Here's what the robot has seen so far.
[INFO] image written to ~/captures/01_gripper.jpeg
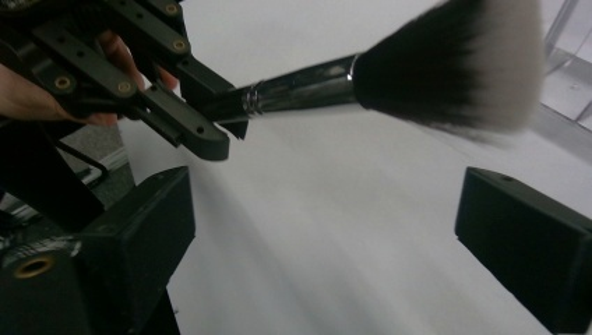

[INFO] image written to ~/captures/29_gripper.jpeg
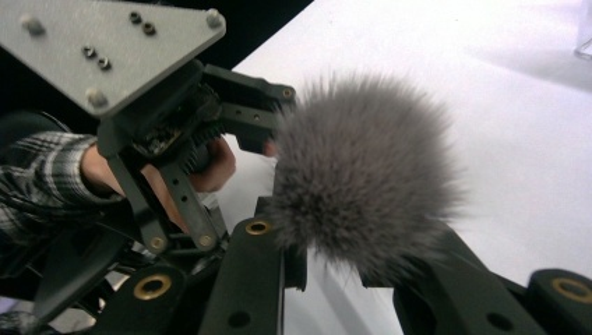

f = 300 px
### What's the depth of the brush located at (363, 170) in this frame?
6.3 cm

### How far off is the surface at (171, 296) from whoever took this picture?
5.7 cm

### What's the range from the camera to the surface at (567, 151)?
18.2 cm

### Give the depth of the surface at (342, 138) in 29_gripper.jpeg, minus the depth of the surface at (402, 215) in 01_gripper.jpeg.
-13.5 cm

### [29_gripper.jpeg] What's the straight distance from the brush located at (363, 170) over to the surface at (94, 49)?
12.2 cm

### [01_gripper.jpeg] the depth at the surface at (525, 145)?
20.8 cm

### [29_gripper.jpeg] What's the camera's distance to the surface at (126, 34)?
12.6 cm

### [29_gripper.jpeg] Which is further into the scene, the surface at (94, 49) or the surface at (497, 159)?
the surface at (497, 159)

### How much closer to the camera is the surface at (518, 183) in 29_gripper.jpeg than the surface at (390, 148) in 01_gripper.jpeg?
4.5 cm

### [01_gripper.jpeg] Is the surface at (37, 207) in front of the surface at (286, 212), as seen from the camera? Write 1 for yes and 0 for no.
0

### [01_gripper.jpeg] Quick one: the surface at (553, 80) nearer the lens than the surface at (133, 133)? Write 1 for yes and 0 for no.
1

